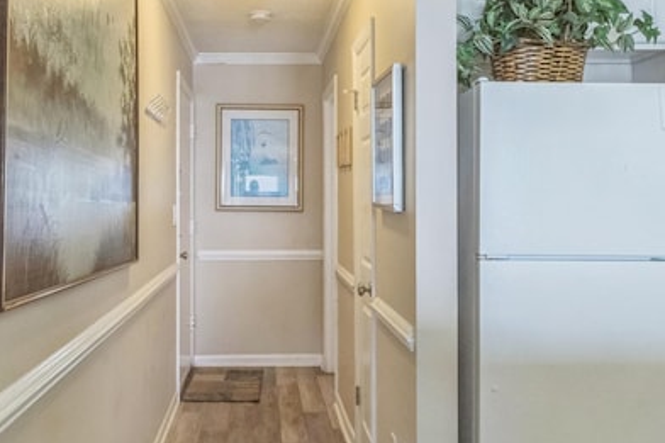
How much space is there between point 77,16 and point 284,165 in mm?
3222

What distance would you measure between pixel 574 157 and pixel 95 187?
138 cm

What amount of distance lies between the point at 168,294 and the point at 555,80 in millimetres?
2298

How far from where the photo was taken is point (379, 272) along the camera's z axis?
2588 mm

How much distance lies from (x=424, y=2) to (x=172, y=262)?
2.17 m

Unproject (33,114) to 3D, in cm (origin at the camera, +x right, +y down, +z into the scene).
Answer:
(-62, -22, 118)

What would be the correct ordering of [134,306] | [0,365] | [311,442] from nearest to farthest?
1. [0,365]
2. [134,306]
3. [311,442]

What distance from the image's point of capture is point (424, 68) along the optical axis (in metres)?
1.92

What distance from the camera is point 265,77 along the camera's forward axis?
4610mm

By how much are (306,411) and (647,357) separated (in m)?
2.29

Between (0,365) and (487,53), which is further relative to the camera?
(487,53)

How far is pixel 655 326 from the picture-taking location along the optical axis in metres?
1.89

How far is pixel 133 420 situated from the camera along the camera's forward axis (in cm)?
240

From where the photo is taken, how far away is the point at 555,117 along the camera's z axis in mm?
1836

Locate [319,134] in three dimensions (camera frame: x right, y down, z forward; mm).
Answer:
(-108, -672, 4682)

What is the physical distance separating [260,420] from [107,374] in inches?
70.1

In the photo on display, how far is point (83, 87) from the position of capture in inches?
60.5

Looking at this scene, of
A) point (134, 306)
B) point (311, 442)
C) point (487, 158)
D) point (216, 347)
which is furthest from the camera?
point (216, 347)

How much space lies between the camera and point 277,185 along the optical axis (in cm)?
468

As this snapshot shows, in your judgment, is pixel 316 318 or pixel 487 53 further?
pixel 316 318

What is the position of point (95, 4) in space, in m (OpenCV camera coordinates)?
(-0.68, -0.62, 1.64)

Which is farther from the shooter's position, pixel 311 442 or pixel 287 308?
pixel 287 308

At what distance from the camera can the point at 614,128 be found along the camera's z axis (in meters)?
1.85
